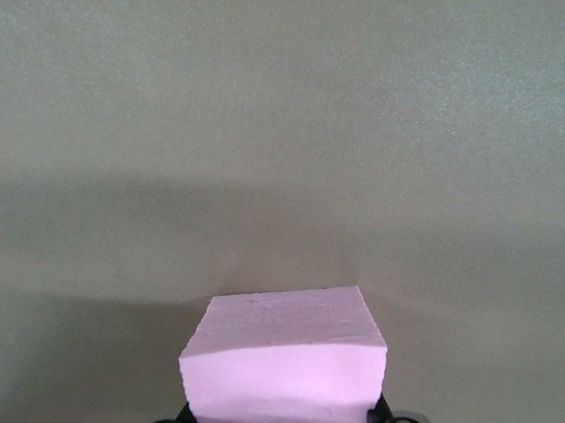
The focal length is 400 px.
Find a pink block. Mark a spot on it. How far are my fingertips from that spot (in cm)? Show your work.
Where the fingertips would meet: pixel (290, 388), depth: about 16.4 cm
Pink block: pixel (283, 368), depth: about 11.5 cm
Ahead = object depth - fingertip depth = 11.5 - 16.4 = -4.9 cm
Right of the fingertips: about 0.1 cm
Down from the fingertips: about -2.4 cm
Straight-line distance = sqrt(ahead^2 + right^2 + down^2) = sqrt((-4.9)^2 + 0.1^2 + (-2.4)^2) = 5.5 cm
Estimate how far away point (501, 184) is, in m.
0.166
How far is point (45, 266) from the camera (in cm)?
16.6
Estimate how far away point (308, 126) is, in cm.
15.7
